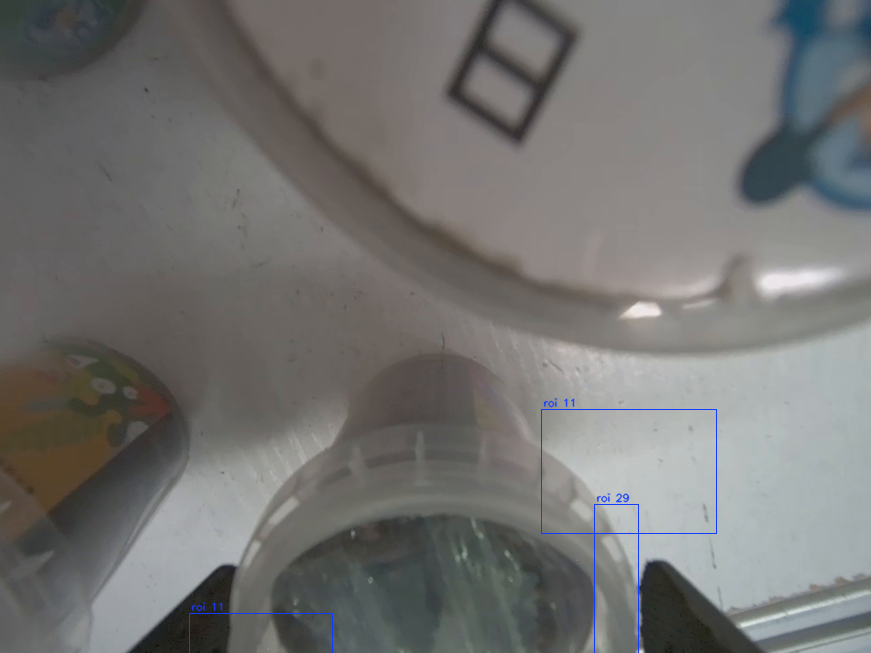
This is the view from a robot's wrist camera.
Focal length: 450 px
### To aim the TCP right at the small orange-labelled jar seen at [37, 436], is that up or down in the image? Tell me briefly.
Move the hand up.

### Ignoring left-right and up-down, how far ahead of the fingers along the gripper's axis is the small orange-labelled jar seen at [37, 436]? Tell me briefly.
Around 6 millimetres to go.

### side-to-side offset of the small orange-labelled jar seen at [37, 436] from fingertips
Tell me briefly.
Just about 75 millimetres left.

